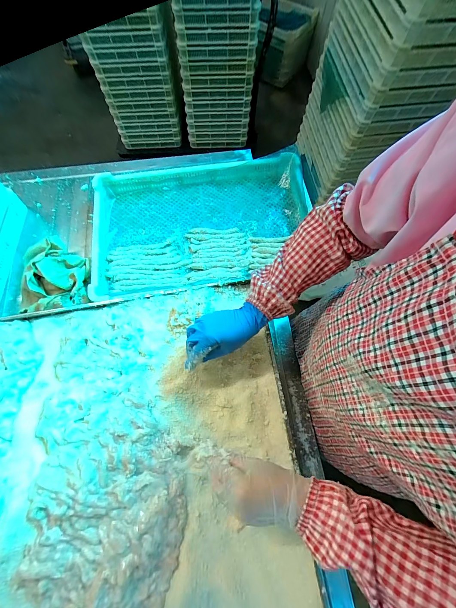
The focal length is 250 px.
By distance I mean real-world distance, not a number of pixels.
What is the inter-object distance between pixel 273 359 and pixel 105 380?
322mm

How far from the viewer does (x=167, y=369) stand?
485 mm

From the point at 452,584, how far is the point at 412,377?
7.99 inches

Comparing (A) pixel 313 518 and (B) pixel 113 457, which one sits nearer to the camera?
(A) pixel 313 518

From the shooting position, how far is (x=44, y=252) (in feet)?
2.043

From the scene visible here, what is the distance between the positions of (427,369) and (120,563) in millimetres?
481

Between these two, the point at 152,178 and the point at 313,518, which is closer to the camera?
the point at 313,518

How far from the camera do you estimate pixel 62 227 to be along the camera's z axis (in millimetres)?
733

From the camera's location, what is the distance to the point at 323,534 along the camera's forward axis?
269mm

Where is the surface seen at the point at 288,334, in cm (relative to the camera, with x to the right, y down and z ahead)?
(14.4, 7.2, 58.1)

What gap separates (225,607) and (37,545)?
300 millimetres

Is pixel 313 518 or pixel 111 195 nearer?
pixel 313 518

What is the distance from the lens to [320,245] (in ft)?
1.251

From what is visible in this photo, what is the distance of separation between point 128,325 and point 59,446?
23.3 cm

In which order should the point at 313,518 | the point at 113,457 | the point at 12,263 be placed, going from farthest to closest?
the point at 12,263 > the point at 113,457 > the point at 313,518

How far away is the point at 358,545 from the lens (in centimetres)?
24.6

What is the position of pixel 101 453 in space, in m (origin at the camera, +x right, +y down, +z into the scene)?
(-0.209, 0.248, 0.407)

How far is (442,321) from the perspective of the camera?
178 millimetres

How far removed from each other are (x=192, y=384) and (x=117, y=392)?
0.456 ft

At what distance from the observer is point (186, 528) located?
1.320 ft

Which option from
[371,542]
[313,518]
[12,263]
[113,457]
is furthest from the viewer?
[12,263]

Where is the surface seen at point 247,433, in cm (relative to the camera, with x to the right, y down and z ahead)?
(3.6, 23.4, 44.2)

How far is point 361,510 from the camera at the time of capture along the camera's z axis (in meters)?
0.275
